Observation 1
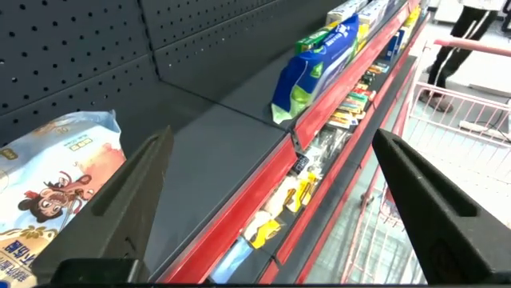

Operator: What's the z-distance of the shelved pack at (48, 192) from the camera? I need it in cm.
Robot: 21.1 cm
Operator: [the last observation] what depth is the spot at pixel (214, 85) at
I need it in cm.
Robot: 50.1 cm
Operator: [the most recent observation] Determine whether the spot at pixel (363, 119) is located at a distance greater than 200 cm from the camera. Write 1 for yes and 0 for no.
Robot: 0
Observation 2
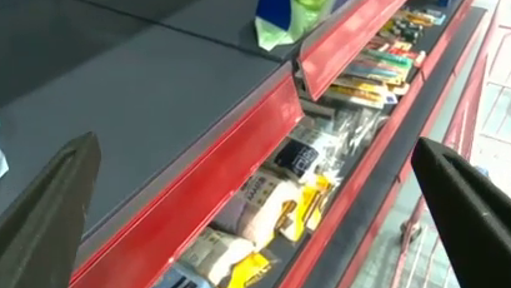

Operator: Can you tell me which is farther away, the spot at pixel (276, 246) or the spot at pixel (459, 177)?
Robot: The spot at pixel (276, 246)
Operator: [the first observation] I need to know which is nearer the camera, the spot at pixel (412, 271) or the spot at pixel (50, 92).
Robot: The spot at pixel (50, 92)
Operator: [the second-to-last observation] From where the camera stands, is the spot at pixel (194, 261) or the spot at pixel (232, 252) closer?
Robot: The spot at pixel (194, 261)
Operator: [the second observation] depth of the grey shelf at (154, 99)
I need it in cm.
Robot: 29.4 cm
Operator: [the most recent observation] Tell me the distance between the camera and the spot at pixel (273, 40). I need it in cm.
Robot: 35.3 cm
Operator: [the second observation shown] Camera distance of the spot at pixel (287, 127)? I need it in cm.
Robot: 33.2 cm
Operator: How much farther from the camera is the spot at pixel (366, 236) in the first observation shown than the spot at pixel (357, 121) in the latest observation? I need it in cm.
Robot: 33.5 cm
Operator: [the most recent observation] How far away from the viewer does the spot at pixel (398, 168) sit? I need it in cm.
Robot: 137.8 cm
